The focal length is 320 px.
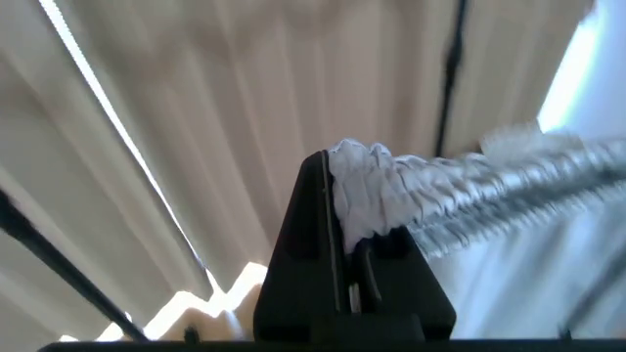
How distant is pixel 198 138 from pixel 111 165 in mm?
201

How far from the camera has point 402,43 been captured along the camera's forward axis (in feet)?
2.62

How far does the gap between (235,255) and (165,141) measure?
493 mm

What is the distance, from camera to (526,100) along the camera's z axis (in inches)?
43.53

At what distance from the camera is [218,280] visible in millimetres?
1064

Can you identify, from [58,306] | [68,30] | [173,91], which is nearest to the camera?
[68,30]

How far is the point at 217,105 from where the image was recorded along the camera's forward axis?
0.72m

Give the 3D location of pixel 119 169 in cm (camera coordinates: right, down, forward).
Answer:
(-44.0, -1.3, 73.1)

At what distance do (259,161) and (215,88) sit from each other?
0.26 meters

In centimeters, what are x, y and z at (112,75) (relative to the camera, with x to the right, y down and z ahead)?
(-37.6, -19.1, 60.3)

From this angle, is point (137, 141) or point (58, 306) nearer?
point (137, 141)

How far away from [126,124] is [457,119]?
38.18 inches

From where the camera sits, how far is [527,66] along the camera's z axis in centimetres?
100.9

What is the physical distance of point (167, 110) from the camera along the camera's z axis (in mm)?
707

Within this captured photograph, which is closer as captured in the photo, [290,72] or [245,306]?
[290,72]

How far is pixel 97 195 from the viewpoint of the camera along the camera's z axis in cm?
76.5

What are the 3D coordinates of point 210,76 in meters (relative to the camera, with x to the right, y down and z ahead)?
(-0.211, -0.211, 0.677)

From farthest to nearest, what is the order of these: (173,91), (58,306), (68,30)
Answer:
(58,306)
(173,91)
(68,30)

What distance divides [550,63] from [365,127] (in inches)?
27.24

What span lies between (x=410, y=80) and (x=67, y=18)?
30.28 inches

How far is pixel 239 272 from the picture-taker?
111.6 centimetres

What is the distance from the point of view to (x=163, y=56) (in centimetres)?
63.7
